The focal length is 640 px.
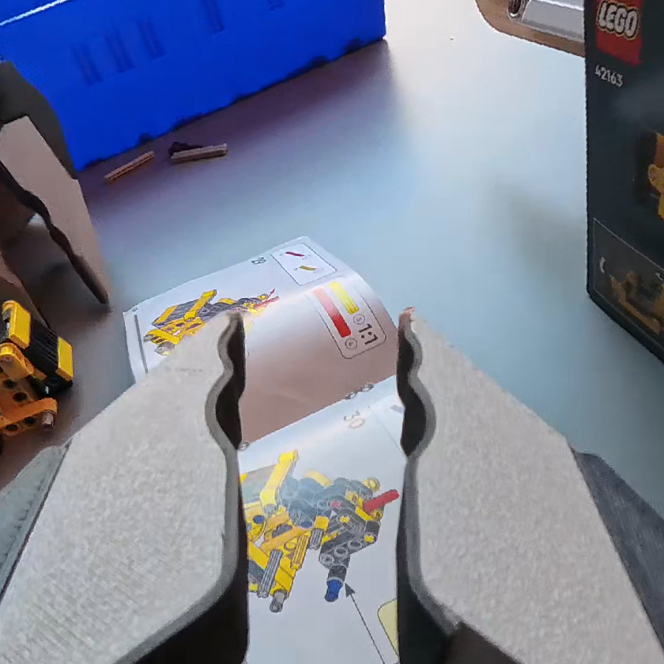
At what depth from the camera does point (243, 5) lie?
0.46m

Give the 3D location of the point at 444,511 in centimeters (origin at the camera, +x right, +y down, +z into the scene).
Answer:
(1.5, 2.4, 8.2)

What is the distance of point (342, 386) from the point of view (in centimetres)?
24.3

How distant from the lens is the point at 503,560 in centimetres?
7.5

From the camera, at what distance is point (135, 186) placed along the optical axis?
434 millimetres

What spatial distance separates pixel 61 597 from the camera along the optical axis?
0.07 metres

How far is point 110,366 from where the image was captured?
0.29 metres

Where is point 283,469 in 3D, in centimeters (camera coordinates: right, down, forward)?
(-1.7, 4.8, 21.6)

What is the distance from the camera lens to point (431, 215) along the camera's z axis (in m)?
0.33

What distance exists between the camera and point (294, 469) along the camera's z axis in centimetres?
21.4

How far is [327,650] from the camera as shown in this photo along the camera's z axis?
168 mm
